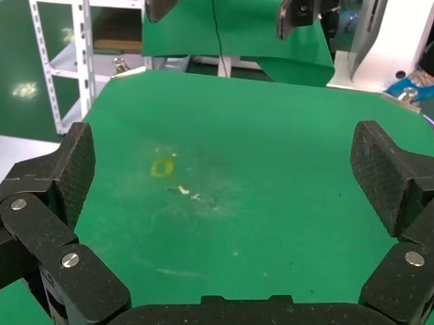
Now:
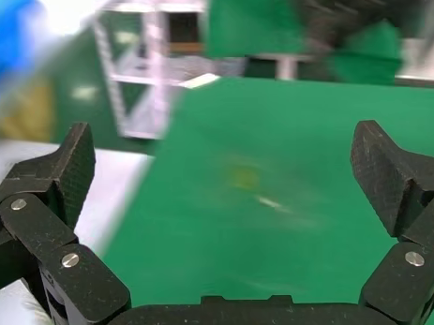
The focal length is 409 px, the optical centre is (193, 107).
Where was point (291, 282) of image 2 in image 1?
[197, 267]
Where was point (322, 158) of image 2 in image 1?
[242, 150]
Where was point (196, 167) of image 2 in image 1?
[115, 155]
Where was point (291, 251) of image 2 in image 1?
[200, 237]
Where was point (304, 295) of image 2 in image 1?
[208, 280]
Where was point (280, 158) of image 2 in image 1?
[201, 149]
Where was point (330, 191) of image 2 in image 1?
[246, 181]
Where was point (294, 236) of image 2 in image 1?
[206, 223]
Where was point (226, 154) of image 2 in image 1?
[147, 143]
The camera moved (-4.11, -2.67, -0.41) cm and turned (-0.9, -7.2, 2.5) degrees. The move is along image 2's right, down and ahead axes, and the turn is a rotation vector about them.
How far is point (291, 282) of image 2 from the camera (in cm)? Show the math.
In image 1: (197, 267)
Lens distortion: small
Corrected for the turn = (197, 267) rotated by (0.9, 7.2, -2.5) degrees = (255, 260)
Shift in x = 255 - 291 = -36 px
Pixels from centre = 255 - 193 = 62 px
Depth = (focal length * move right - pixels from centre * move ahead) / shift = (409 * (-4.11) - 62 * (-0.41)) / (-36) = (-1680.99 - (-25.42)) / (-36) = -1655.57 / (-36) = 46.0 cm
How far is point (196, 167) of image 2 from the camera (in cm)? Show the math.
In image 1: (115, 155)
Lens distortion: small
Corrected for the turn = (115, 155) rotated by (0.9, 7.2, -2.5) degrees = (169, 150)
Shift in x = 169 - 196 = -27 px
Pixels from centre = 169 - 193 = -24 px
Depth = (focal length * move right - pixels from centre * move ahead) / shift = (409 * (-4.11) - (-24) * (-0.41)) / (-27) = (-1680.99 - 9.84) / (-27) = -1690.83 / (-27) = 62.6 cm
